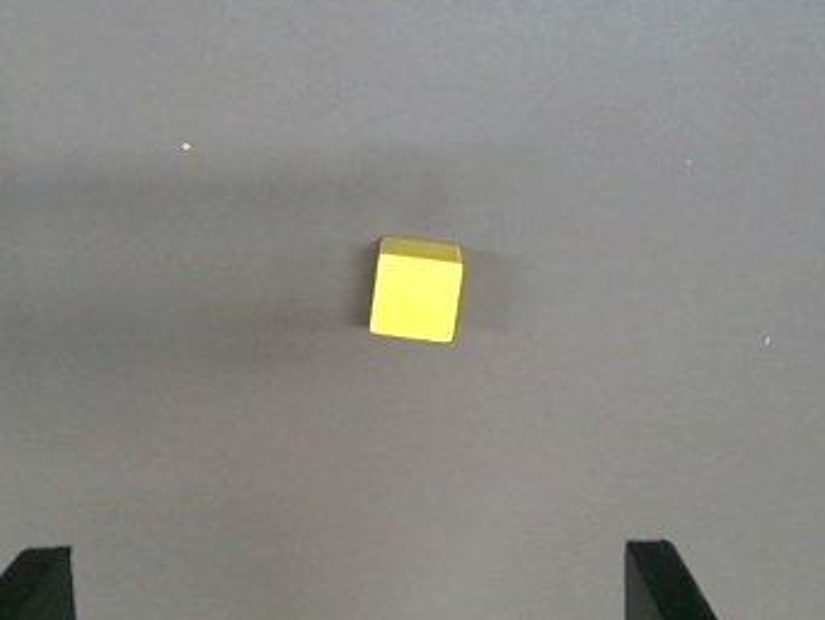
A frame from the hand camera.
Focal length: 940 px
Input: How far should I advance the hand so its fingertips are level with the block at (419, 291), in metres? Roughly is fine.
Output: 0.38
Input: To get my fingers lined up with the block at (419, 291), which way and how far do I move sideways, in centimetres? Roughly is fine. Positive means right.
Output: 2
